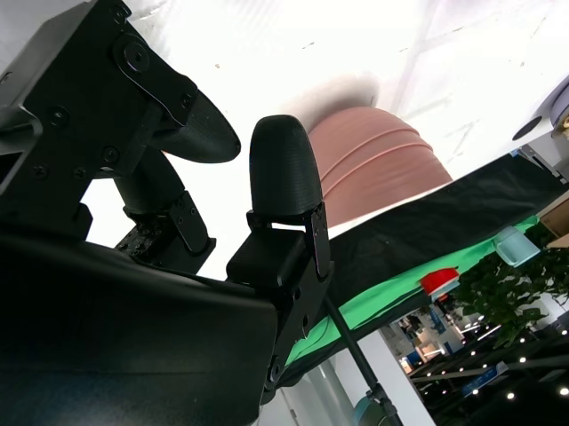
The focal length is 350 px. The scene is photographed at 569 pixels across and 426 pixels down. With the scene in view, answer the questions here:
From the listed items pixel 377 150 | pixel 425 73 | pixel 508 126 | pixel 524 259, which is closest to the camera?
pixel 377 150

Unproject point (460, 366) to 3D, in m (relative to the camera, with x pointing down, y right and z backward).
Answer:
(1.862, 2.140, -4.294)

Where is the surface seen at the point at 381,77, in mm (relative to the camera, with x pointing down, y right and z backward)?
(-126, 86, -318)

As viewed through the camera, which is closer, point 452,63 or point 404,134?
point 404,134

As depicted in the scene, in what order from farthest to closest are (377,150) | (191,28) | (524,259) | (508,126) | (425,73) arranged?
1. (524,259)
2. (508,126)
3. (425,73)
4. (377,150)
5. (191,28)

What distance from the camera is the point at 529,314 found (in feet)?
10.064

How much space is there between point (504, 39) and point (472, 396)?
477.4 centimetres

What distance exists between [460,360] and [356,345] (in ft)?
13.842

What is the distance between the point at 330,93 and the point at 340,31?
5.8 cm

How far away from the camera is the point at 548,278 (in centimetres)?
294.2

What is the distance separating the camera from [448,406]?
14.005 feet

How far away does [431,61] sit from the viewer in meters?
0.337

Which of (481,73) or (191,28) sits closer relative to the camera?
(191,28)

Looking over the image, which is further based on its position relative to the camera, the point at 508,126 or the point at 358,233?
the point at 358,233

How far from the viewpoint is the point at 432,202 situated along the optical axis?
90.1cm

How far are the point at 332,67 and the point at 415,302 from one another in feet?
3.060

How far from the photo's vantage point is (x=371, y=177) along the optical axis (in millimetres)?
291

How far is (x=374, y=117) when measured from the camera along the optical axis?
30.8 centimetres

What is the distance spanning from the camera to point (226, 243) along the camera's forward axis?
44.3 cm

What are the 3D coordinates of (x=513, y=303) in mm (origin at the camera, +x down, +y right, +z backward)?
(758, 1964, -3009)

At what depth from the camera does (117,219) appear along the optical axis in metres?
0.297

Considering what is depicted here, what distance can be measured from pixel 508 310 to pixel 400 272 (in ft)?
9.290

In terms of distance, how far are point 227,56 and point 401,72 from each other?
0.183 m
